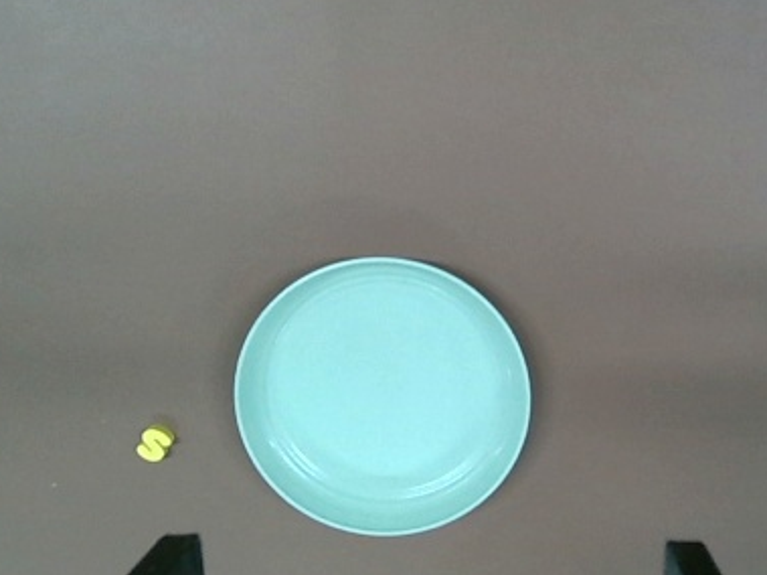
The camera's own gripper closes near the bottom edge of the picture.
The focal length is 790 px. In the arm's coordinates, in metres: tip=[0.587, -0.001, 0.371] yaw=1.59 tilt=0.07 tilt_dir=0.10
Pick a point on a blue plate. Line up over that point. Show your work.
Blue plate: pixel (381, 379)
Where the gripper would land: (467, 259)
Offset right in the picture ≈ -0.061 m
Offset up in the picture ≈ -0.083 m
Picture right, in the arm's axes = (cos(yaw), sin(yaw)) = (cos(1.59), sin(1.59)) = (-0.019, 1.000)
Picture up, in the arm's axes = (-sin(yaw), cos(yaw)) = (-1.000, -0.019)
Move = offset right × picture right + offset up × picture up = -0.061 × (-0.019, 1.000) + (-0.083) × (-1.000, -0.019) = (0.084, -0.059) m
Target = tip + move = (0.587, -0.001) + (0.084, -0.059) = (0.671, -0.060) m
Distance to move = √(0.084² + (-0.059)²) = 0.103 m
Lined up to begin with (within 0.02 m)? 0.103 ≥ 0.02, so no
